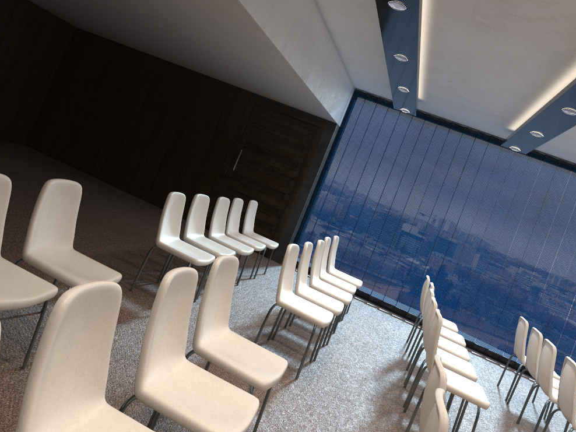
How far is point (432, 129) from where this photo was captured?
26.6ft

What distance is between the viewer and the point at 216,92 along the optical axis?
872 centimetres

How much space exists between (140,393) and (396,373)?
3737 mm

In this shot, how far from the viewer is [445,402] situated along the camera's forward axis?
16.8 ft

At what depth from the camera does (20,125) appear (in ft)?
30.4

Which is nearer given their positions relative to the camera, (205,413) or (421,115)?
(205,413)

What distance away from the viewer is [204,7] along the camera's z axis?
405 centimetres

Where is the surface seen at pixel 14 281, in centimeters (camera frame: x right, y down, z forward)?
(-136, 32, 260)

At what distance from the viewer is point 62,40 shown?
9237mm

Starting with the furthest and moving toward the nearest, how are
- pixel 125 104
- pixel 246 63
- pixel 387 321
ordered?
1. pixel 125 104
2. pixel 387 321
3. pixel 246 63

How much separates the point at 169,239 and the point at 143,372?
2722mm

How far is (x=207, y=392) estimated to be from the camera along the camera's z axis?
7.71ft

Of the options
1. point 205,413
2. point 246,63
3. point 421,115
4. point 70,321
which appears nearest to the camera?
point 70,321

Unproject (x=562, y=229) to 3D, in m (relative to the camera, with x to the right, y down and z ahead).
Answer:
(4.06, 0.19, 7.70)

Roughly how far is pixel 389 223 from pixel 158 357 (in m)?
6.34

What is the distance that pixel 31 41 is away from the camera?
8.61 m

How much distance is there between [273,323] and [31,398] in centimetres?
385

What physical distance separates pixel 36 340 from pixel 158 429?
3.09 ft

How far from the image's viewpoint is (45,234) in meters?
3.16

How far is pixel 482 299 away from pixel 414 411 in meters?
4.48

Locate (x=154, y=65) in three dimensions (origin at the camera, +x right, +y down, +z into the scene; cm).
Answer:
(-243, -274, 901)

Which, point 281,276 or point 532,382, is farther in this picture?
point 532,382

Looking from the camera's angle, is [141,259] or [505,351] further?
[505,351]
